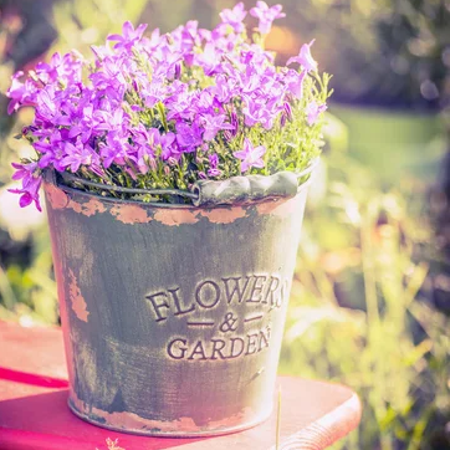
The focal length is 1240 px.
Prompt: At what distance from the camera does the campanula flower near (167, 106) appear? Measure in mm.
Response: 726 mm

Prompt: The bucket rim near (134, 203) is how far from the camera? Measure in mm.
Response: 729 mm

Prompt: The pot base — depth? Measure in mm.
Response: 768 mm

